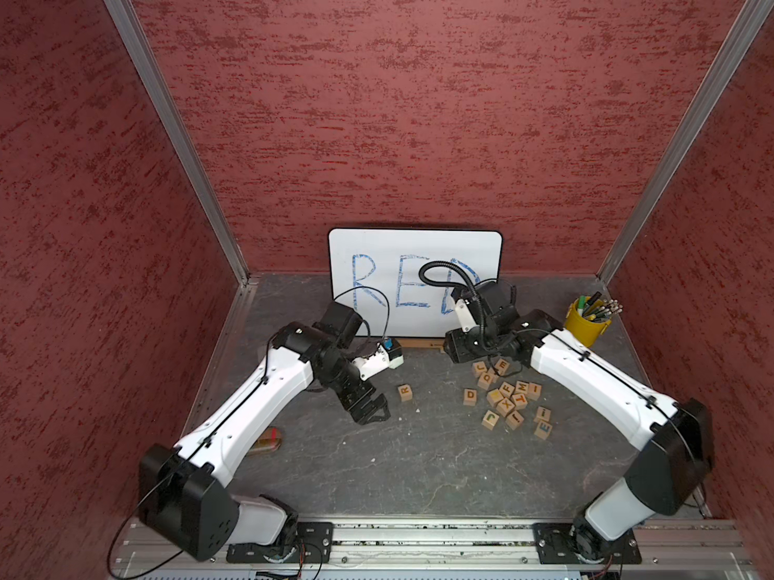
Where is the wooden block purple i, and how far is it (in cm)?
(515, 418), 90.1 cm
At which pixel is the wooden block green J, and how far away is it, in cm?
(490, 417), 90.0 cm
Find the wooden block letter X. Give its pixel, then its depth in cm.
(504, 407), 91.5 cm
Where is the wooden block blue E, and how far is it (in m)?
(542, 429), 0.886 m
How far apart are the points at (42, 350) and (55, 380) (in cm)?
5.4
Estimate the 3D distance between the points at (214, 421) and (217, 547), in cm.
14.7
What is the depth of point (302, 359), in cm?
52.4
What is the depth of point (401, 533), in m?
0.778
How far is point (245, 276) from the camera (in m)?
1.248
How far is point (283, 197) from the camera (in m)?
1.044
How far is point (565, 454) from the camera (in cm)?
87.9
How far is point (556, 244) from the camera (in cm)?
117.2
